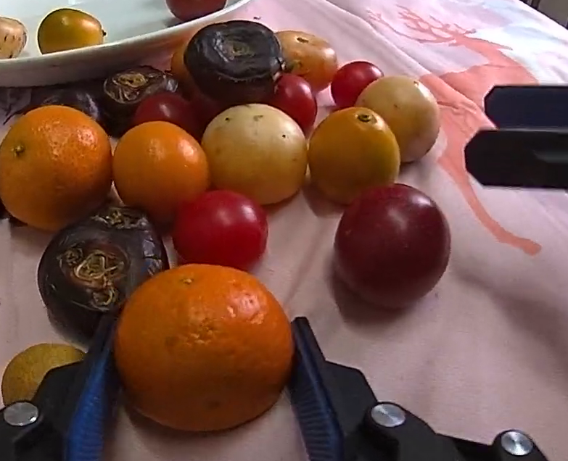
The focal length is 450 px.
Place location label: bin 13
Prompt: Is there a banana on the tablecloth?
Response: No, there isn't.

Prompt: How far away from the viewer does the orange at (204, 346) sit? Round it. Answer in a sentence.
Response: The depth at the orange at (204, 346) is 9 centimetres.

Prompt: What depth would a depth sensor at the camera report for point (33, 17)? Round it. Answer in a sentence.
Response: The camera sees point (33, 17) at a depth of 29 centimetres.

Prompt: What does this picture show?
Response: A gripper is closed around an orange citrus fruit, with an assortment of other round produce on a pink cloth behind it.

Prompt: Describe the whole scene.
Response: Round fruits and vegetables in orange, red, pale yellow and dark purple are clustered on a pink cloth with a reddish deer design. A gripper with blue-lined fingers holds an orange fruit in the foreground. Part of a white dish with a few more pieces of produce is at the top left.

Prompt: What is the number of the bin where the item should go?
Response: Bin 13

